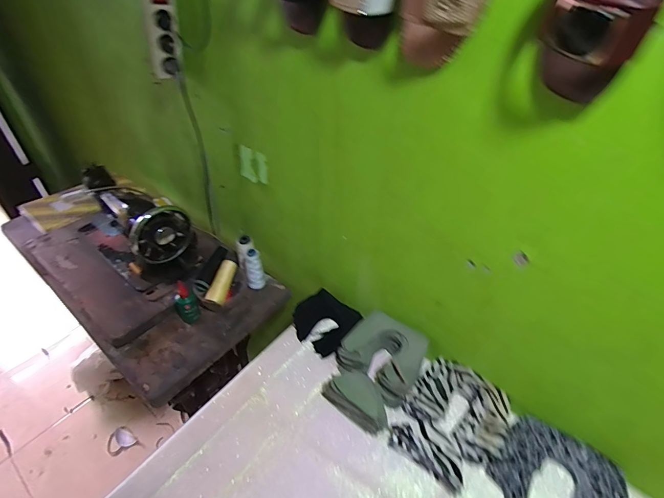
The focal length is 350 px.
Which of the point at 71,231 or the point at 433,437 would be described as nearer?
the point at 433,437

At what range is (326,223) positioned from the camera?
0.778m

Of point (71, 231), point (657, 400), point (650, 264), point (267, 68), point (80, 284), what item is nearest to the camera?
point (650, 264)

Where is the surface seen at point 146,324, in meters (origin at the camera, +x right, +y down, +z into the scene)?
(-0.430, 0.175, 0.812)

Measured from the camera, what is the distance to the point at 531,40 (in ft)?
1.220

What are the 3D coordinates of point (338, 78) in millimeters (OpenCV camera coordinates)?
(11, -268, 555)

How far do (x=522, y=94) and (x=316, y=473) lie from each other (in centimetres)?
64.3

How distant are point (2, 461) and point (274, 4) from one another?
1794 millimetres

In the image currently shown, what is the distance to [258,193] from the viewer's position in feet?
2.915

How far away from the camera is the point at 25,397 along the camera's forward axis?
149.1 centimetres

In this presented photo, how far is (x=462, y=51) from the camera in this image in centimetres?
41.9

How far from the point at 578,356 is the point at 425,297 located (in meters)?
0.255

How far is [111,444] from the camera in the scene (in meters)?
1.323

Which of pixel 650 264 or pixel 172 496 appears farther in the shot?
pixel 172 496

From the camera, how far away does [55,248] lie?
98.9 cm

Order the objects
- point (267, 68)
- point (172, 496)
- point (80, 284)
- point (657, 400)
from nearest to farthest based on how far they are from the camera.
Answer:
point (657, 400) → point (172, 496) → point (267, 68) → point (80, 284)

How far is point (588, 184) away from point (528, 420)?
460mm

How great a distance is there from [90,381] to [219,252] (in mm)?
1065

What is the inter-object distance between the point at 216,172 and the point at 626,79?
0.876 m

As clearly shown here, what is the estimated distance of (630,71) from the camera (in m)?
0.338

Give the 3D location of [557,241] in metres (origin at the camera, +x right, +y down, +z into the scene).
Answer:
(0.293, -0.010, 0.456)

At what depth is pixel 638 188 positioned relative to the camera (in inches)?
14.95

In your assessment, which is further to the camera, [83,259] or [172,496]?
[83,259]
